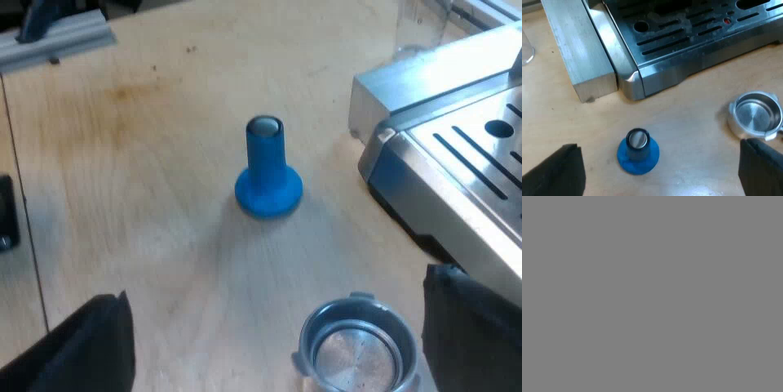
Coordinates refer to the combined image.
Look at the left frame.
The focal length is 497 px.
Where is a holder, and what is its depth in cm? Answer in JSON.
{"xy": [357, 342], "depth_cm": 28.0}
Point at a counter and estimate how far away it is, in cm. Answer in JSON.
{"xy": [147, 204], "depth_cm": 37.8}
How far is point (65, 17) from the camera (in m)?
0.54
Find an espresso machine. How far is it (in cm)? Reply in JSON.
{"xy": [456, 180], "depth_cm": 30.5}
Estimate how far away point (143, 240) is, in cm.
35.5
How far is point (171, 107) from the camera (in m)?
0.46
